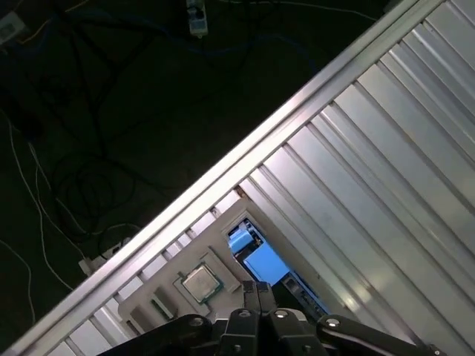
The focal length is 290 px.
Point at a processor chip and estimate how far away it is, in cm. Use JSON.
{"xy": [202, 283], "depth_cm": 33.7}
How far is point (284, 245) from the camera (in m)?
0.355
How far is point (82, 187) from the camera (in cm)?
120.1
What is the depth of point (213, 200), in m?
0.362
